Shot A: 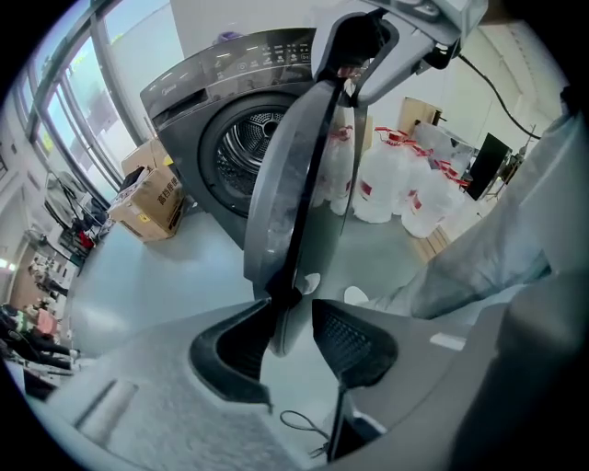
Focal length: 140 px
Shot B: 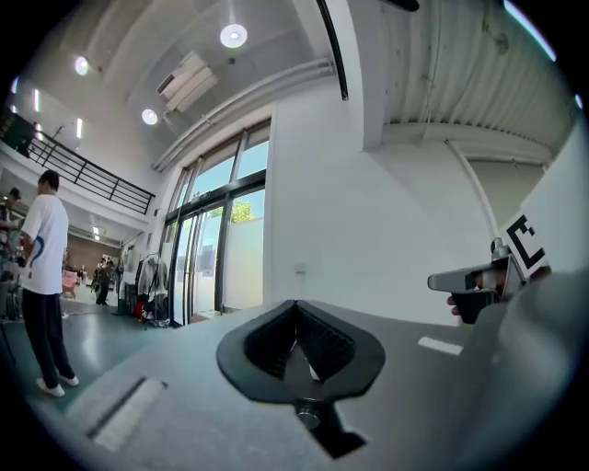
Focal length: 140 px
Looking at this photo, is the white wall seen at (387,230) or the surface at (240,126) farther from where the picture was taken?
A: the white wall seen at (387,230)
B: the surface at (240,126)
B: the surface at (240,126)

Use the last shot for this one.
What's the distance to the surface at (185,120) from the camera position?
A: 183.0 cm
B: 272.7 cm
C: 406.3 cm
B: 272.7 cm

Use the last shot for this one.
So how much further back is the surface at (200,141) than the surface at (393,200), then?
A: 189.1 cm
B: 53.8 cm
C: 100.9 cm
A: 189.1 cm

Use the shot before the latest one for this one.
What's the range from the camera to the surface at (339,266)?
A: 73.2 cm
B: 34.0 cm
A: 73.2 cm

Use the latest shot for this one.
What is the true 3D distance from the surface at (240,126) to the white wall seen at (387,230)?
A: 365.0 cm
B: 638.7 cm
A: 365.0 cm

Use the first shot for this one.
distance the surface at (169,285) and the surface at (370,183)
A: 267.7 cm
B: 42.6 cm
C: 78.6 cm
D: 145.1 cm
D: 145.1 cm

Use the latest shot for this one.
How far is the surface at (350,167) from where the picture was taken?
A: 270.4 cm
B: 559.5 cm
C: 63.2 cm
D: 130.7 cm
D: 130.7 cm

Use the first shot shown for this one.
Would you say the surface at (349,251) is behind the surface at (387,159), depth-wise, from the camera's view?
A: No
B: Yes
B: Yes

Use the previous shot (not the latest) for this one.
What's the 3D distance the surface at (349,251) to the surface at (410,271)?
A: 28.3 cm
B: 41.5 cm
B: 41.5 cm

